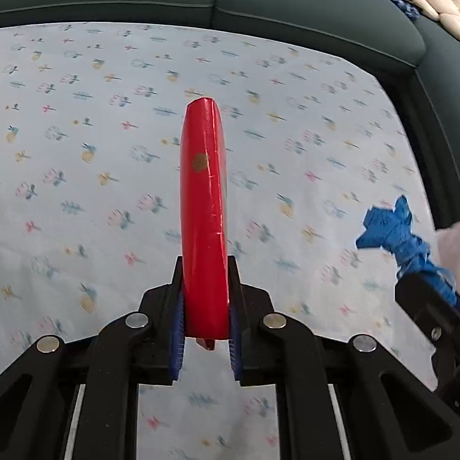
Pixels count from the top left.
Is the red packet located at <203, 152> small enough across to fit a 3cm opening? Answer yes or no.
Yes.

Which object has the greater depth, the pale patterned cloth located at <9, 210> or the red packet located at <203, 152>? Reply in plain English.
Comparing how far the pale patterned cloth located at <9, 210> and the red packet located at <203, 152> are from the camera, the farther is the pale patterned cloth.

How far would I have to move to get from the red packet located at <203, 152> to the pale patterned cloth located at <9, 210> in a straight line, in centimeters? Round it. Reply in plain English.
The vector from the red packet located at <203, 152> to the pale patterned cloth located at <9, 210> has a length of 22cm.

